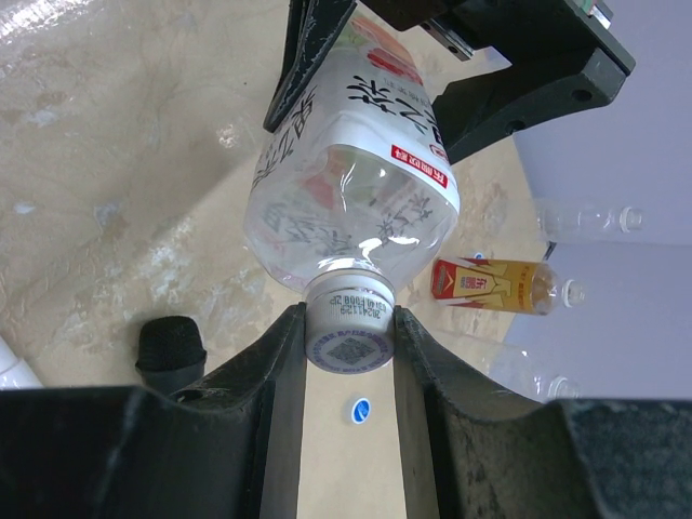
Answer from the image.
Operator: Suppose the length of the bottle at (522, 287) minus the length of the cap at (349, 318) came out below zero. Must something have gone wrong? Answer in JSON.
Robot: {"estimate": "yes"}
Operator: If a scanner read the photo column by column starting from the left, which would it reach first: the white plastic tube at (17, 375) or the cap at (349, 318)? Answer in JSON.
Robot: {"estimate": "the white plastic tube"}
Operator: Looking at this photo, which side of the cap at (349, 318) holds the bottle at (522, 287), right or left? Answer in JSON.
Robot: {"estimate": "right"}
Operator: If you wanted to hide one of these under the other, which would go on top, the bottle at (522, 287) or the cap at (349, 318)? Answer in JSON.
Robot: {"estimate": "the bottle"}
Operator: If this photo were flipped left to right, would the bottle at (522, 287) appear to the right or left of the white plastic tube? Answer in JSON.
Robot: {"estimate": "left"}
